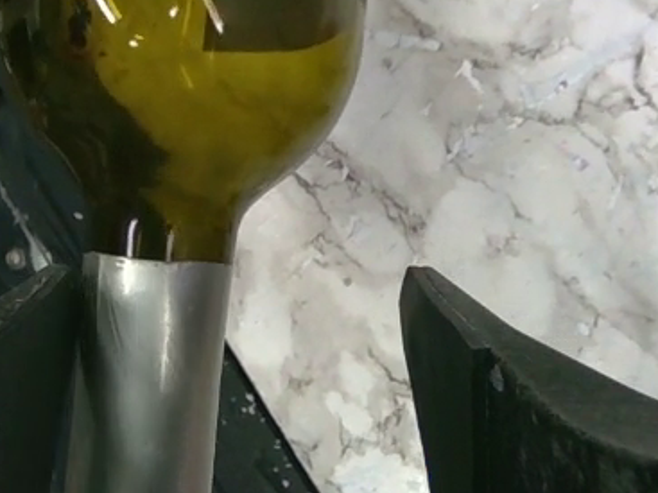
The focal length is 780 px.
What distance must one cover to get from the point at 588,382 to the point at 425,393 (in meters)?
0.04

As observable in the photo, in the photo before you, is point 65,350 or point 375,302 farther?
point 375,302

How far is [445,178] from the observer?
38.2 centimetres

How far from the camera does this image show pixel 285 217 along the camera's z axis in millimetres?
397

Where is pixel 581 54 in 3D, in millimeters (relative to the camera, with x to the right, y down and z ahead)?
(118, -91, 368)

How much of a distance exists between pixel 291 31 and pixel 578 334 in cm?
28.2

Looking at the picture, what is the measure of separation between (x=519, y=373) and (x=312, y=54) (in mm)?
68

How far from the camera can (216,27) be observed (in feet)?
0.41

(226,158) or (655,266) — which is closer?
(226,158)

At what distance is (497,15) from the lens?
374 millimetres

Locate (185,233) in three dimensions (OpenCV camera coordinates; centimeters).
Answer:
(-2.5, -0.2, 13.6)

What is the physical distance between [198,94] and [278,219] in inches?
10.70

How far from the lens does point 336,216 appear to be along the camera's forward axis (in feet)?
1.29

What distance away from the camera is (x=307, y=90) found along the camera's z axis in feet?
0.45

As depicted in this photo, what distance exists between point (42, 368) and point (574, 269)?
0.30m

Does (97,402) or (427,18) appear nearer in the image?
(97,402)

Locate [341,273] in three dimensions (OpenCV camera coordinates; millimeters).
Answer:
(6, 13, 393)

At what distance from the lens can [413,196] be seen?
0.39 metres

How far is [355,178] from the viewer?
39.0 centimetres

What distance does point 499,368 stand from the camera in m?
0.10
